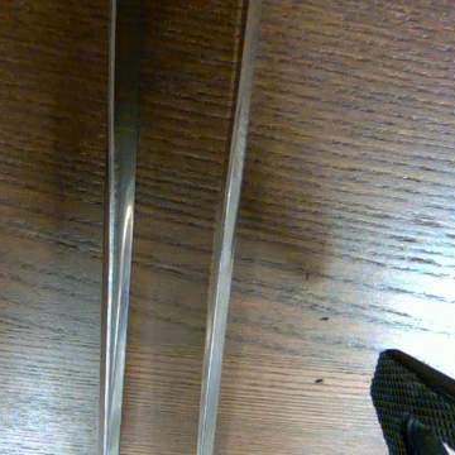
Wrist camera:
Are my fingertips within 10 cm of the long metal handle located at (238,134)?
Yes.
